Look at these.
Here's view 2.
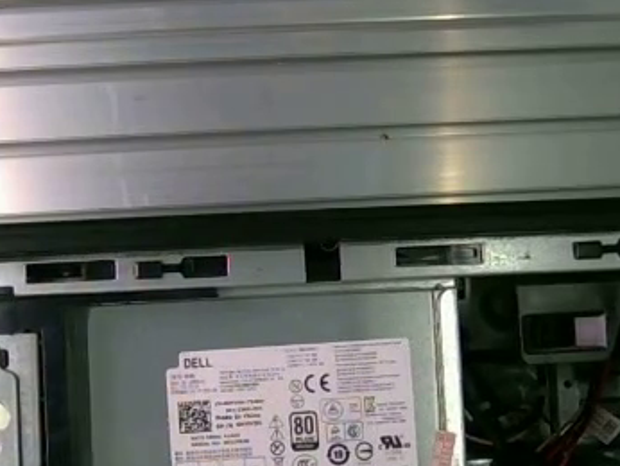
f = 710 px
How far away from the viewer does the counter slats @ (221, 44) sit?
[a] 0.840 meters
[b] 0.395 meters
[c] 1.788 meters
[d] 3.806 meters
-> [b] 0.395 meters
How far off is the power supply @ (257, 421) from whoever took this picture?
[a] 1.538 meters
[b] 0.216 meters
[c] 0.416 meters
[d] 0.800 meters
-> [b] 0.216 meters
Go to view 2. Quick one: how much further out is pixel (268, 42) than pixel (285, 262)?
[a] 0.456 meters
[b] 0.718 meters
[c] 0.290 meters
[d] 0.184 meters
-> [d] 0.184 meters
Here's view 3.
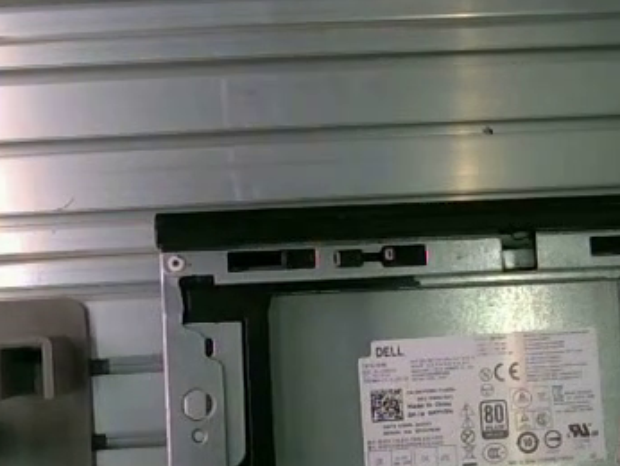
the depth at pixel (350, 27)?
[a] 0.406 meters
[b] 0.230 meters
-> [a] 0.406 meters
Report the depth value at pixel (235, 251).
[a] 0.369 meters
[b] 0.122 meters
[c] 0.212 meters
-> [c] 0.212 meters
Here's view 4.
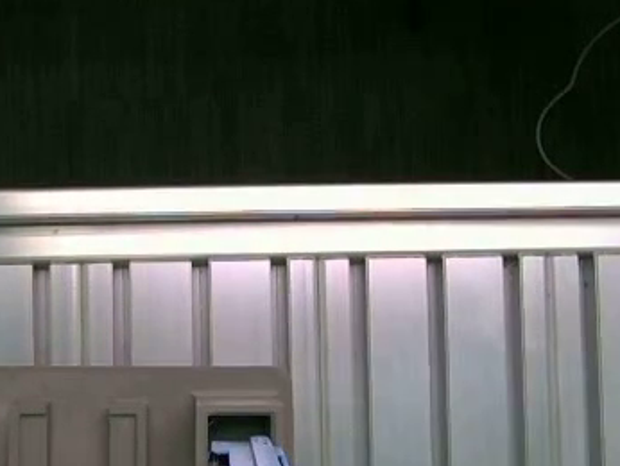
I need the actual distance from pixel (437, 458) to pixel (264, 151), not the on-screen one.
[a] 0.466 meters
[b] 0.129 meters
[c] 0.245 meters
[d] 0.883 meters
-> [d] 0.883 meters
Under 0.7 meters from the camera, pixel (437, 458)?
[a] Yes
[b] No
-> [a] Yes
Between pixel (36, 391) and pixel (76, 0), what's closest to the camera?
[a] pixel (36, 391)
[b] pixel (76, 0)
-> [a] pixel (36, 391)
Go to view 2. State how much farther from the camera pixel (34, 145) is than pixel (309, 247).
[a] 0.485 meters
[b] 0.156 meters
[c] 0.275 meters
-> [b] 0.156 meters
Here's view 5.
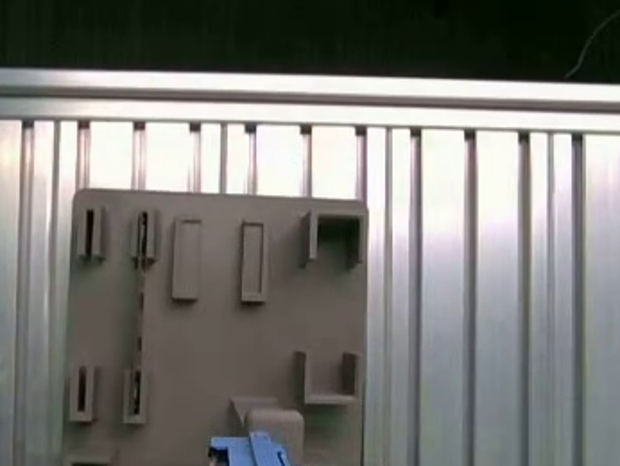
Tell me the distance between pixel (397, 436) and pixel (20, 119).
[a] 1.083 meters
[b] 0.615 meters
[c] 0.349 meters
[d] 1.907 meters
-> [c] 0.349 meters
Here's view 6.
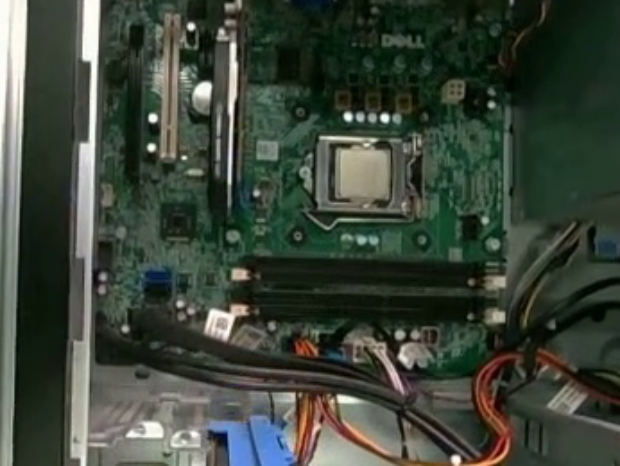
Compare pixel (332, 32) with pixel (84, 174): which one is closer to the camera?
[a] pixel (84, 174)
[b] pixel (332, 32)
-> [a] pixel (84, 174)
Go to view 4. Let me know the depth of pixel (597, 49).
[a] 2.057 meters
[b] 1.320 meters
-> [b] 1.320 meters
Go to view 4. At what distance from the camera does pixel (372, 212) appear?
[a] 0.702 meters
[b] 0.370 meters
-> [b] 0.370 meters
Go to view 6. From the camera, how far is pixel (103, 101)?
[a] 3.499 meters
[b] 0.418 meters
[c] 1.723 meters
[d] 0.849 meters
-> [b] 0.418 meters
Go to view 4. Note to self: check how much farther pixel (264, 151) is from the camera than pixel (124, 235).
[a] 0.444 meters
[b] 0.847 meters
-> [b] 0.847 meters
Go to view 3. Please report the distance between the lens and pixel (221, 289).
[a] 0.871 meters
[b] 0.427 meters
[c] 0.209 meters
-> [c] 0.209 meters
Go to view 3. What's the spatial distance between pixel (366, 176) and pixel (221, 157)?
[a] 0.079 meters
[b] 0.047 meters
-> [a] 0.079 meters
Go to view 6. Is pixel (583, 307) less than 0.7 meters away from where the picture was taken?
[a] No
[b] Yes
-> [b] Yes
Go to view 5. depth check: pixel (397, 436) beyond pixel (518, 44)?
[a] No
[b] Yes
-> [a] No
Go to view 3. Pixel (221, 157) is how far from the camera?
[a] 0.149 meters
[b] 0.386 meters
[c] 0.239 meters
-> [b] 0.386 meters
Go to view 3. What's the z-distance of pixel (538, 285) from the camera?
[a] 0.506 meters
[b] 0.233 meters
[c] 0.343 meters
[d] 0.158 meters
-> [b] 0.233 meters
